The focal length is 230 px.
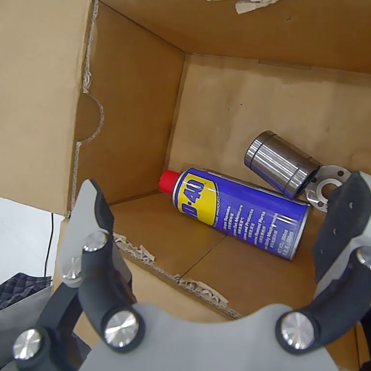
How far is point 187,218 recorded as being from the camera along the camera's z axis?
313 mm

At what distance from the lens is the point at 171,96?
1.076 feet

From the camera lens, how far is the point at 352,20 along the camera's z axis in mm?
127

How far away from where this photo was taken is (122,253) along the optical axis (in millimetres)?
233

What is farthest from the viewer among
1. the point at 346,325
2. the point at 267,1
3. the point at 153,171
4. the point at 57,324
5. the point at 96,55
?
the point at 153,171

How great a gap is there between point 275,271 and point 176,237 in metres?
0.11

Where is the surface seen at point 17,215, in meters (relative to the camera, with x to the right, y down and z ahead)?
(-1.286, 0.233, 1.940)

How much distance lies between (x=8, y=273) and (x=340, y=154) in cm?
257.9

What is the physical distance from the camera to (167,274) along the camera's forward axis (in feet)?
0.69

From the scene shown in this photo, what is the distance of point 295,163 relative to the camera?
218mm

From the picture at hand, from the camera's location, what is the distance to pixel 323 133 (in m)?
0.24

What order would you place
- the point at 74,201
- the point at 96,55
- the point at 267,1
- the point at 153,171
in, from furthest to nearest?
the point at 153,171
the point at 74,201
the point at 96,55
the point at 267,1

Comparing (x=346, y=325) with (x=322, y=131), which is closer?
(x=346, y=325)

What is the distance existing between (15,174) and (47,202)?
47 mm

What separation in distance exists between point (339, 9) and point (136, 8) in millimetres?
172

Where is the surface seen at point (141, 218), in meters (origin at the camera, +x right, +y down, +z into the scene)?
(-0.053, 0.040, 0.291)

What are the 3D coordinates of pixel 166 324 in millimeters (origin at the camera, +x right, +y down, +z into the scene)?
(-5, 35, 61)

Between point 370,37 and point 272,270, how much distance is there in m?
0.22

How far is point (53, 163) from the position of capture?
26.0cm

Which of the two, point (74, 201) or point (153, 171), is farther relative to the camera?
point (153, 171)

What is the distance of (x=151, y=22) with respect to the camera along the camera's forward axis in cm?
23.2

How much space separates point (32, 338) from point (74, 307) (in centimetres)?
1.5

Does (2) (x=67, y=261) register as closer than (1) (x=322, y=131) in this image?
Yes
